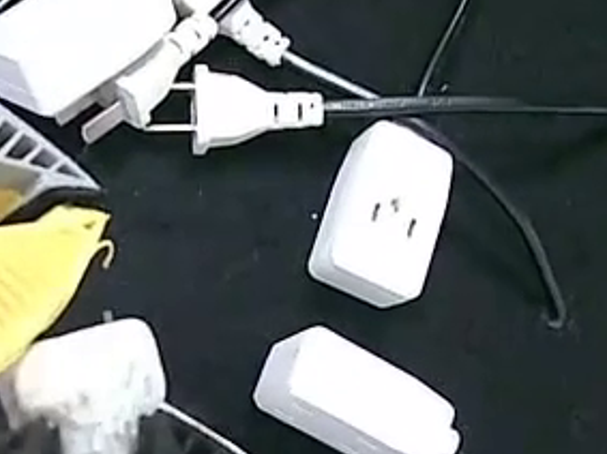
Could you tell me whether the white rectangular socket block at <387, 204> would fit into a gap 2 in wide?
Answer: Yes
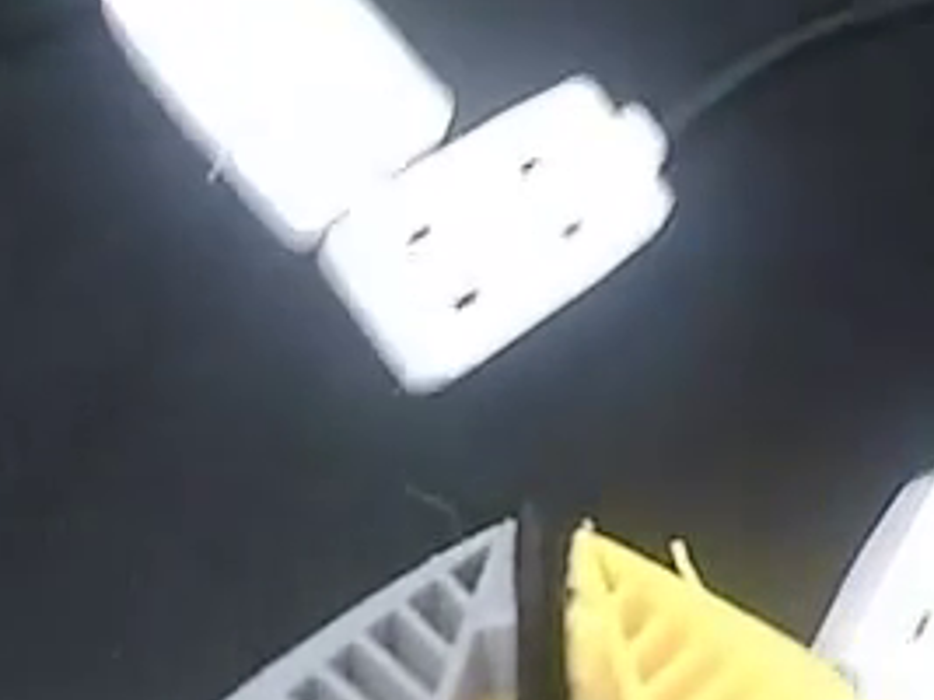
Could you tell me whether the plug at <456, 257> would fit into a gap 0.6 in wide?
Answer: No
